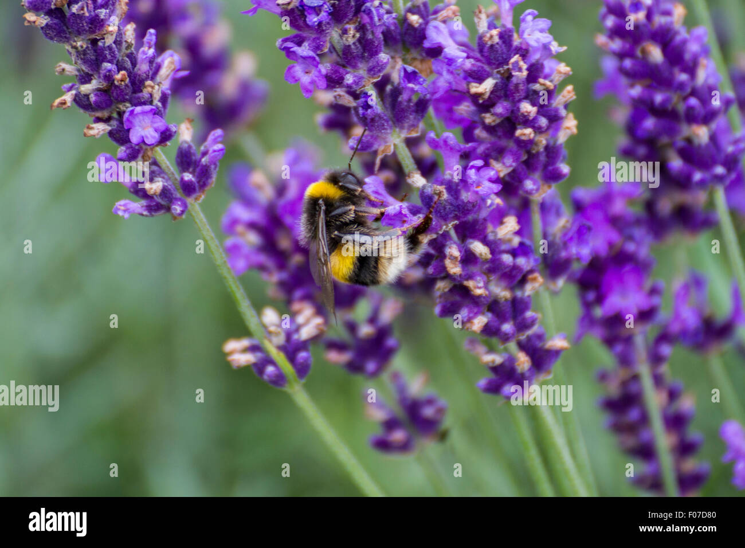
### Please report the distance between the lens and the bumblebee.
That's 131 millimeters.

### How far does the lavender stem at (273, 350) lie from the point of view of this shot?
Roughly 117 millimeters.

